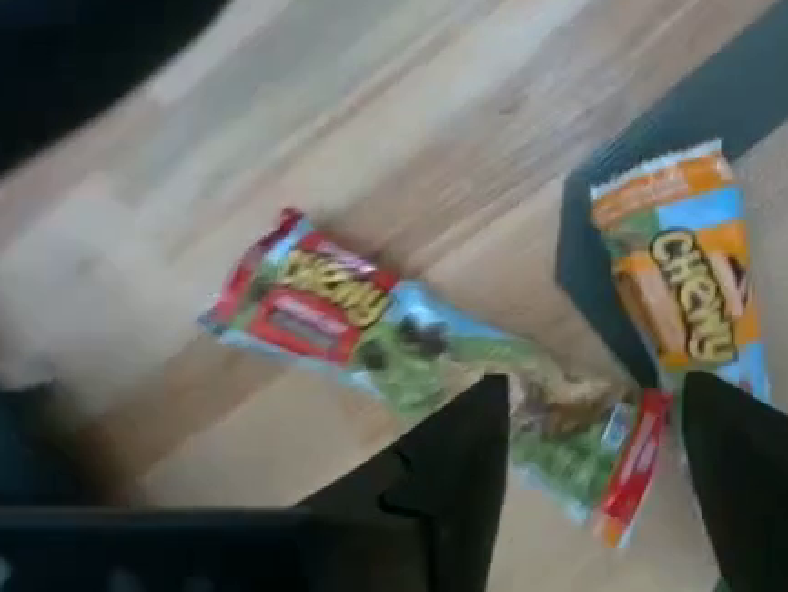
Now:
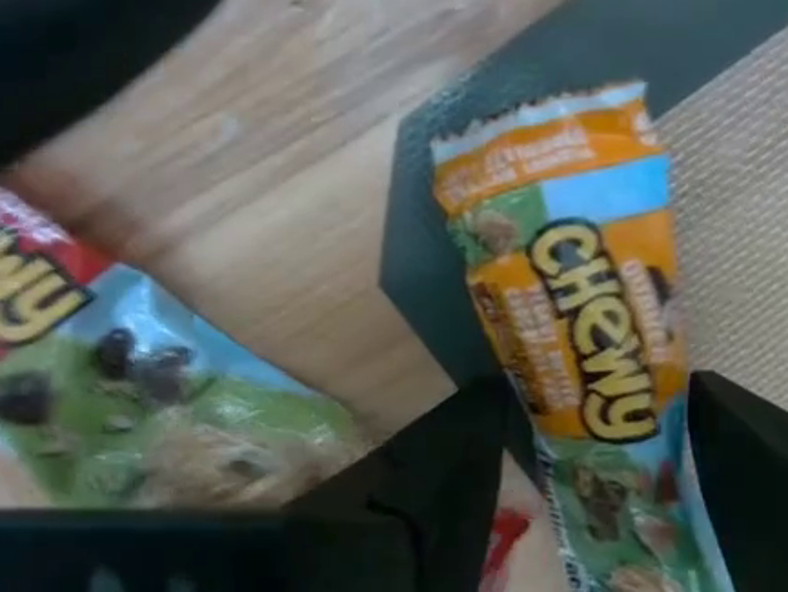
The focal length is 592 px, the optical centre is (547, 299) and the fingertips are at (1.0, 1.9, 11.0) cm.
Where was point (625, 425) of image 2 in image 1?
[714, 354]
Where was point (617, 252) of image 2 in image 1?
[706, 247]
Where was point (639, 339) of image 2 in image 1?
[722, 301]
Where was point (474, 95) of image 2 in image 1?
[613, 156]
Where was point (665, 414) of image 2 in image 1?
[740, 350]
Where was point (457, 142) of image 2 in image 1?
[604, 186]
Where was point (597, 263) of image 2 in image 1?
[693, 254]
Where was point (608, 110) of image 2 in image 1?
[698, 159]
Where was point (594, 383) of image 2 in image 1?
[694, 329]
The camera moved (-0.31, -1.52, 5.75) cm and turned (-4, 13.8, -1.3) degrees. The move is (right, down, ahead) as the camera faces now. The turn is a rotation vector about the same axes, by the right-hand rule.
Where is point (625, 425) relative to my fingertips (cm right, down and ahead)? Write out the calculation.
Match in image 1: (714, 354)
Lens distortion: small
With the camera's turn undone = (714, 354) rotated by (4, -13.8, 1.3) degrees = (566, 313)
Disparity in y = 313 - 425 = -112 px
Pixels from centre = 313 - 299 = 14 px
Depth = (focal length × move down - pixels from centre × move ahead) / disparity = (592 × (-1.52) - 14 × 5.75) / (-112) = (-899.84 - 80.5) / (-112) = -980.34 / (-112) = 8.8 cm
Right of the camera = (x - centre x) × depth / focal length = (625 - 547) × 8.8 / 592 = 1.2 cm
Down from the camera = (y - centre y) × depth / focal length = (425 - 299) × 8.8 / 592 = 1.9 cm
Offset = (right, down, depth) - fingertips = (1.2, 1.9, 8.8) - (1.0, 1.9, 11.0) = (0.2, 0.0, -2.2) cm
Between the fingers? yes
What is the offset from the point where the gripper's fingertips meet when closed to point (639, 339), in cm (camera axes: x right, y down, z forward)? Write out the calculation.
Match in image 1: (722, 301)
Lens distortion: small
With the camera's turn undone = (722, 301) rotated by (4, -13.8, 1.3) degrees = (575, 262)
Disparity in y = 262 - 339 = -77 px
Pixels from centre = 262 - 299 = -37 px
Depth = (focal length × move down - pixels from centre × move ahead) / disparity = (592 × (-1.52) - (-37) × 5.75) / (-77) = (-899.84 - (-212.75)) / (-77) = -687.09 / (-77) = 8.9 cm
Right of the camera = (x - centre x) × depth / focal length = (639 - 547) × 8.9 / 592 = 1.4 cm
Down from the camera = (y - centre y) × depth / focal length = (339 - 299) × 8.9 / 592 = 0.6 cm
Offset = (right, down, depth) - fingertips = (1.4, 0.6, 8.9) - (1.0, 1.9, 11.0) = (0.4, -1.3, -2.1) cm
Between the fingers? no
